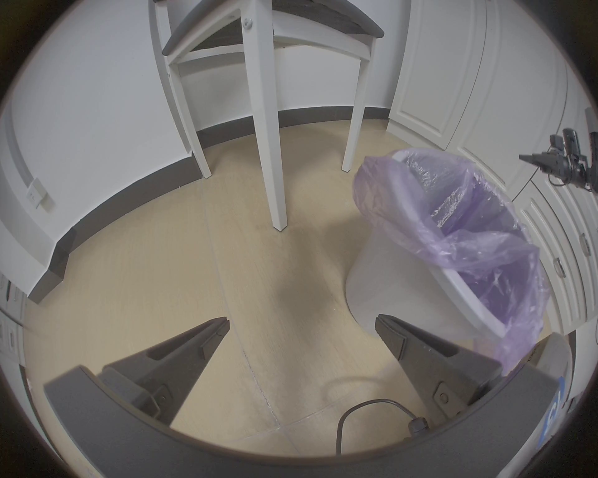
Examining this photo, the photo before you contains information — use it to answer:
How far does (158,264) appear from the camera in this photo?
32.2 cm

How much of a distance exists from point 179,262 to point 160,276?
6.1 cm

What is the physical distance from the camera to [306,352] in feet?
0.793

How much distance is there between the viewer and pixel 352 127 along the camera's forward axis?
1.331 ft

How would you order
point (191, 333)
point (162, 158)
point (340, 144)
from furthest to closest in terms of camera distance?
point (340, 144), point (162, 158), point (191, 333)

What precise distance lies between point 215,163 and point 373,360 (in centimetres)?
76.9

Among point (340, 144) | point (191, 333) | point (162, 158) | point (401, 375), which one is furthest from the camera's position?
point (340, 144)

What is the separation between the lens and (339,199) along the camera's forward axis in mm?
444

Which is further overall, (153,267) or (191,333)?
(153,267)

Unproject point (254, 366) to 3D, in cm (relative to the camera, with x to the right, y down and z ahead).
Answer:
(-7.5, 21.5, 22.5)

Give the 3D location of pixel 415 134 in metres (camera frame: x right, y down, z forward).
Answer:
(0.643, -0.584, 0.662)

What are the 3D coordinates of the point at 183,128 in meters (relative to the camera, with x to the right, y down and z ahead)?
(-0.360, -0.348, 0.372)

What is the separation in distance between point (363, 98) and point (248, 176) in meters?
0.419

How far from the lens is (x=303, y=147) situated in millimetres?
624

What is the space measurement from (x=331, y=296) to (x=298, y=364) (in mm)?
136

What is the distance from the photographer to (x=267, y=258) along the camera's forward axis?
340 mm

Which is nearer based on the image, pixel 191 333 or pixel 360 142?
pixel 191 333

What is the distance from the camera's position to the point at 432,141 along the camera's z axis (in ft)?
1.940

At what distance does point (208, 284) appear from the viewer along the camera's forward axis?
11.91 inches

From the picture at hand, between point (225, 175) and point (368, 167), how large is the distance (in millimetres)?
521

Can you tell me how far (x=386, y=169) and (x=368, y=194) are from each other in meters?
0.026

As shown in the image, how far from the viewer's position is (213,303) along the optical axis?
28.3 cm
